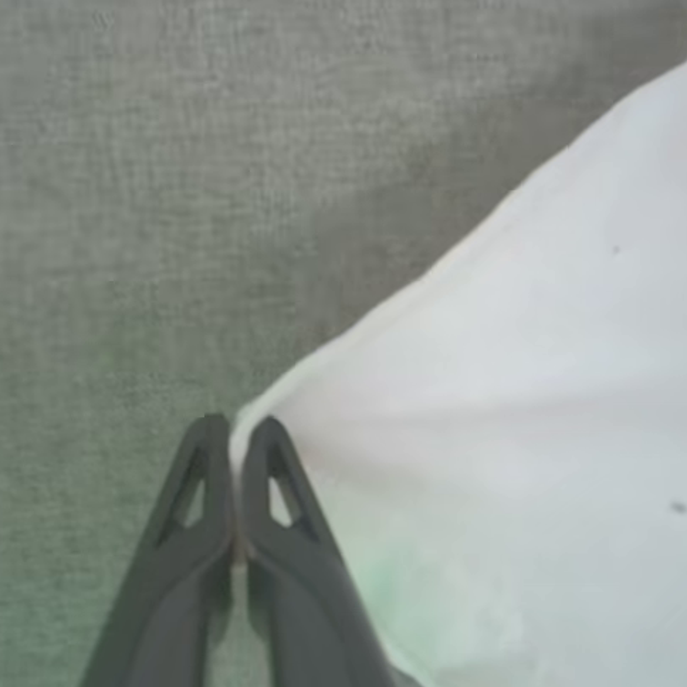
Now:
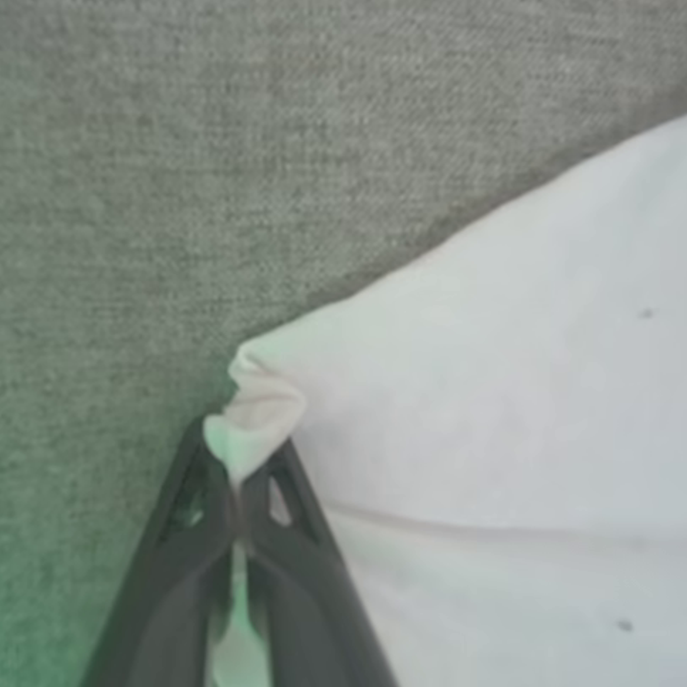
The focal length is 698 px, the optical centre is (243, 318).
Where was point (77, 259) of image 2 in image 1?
[336, 125]
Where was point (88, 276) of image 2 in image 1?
[343, 135]
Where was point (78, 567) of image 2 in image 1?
[353, 311]
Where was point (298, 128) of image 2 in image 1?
[462, 42]
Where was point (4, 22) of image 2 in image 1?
[284, 3]
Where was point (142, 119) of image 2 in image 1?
[366, 46]
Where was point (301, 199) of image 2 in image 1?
[469, 82]
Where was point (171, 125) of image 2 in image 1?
[383, 48]
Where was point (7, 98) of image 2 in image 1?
[289, 42]
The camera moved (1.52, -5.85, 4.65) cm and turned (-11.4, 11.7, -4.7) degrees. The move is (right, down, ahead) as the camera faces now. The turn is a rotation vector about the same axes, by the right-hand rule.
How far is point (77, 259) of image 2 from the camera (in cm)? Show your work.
Match in image 1: (336, 125)
Lens distortion: small
Corrected for the turn = (336, 125) rotated by (11.4, -11.7, 4.7) degrees = (217, -30)
Disparity in y = -30 − 259 = -289 px
Pixels from centre = -30 − 318 = -348 px
Depth = (focal length × move down − pixels from centre × move ahead) / disparity = (698 × (-5.85) − (-348) × 4.65) / (-289) = (-4083.3 − (-1618.2)) / (-289) = -2465.1 / (-289) = 8.5 cm
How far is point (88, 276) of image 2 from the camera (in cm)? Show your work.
Match in image 1: (343, 135)
Lens distortion: small
Corrected for the turn = (343, 135) rotated by (11.4, -11.7, 4.7) degrees = (223, -17)
Disparity in y = -17 − 276 = -293 px
Pixels from centre = -17 − 318 = -335 px
Depth = (focal length × move down − pixels from centre × move ahead) / disparity = (698 × (-5.85) − (-335) × 4.65) / (-293) = (-4083.3 − (-1557.75)) / (-293) = -2525.55 / (-293) = 8.6 cm
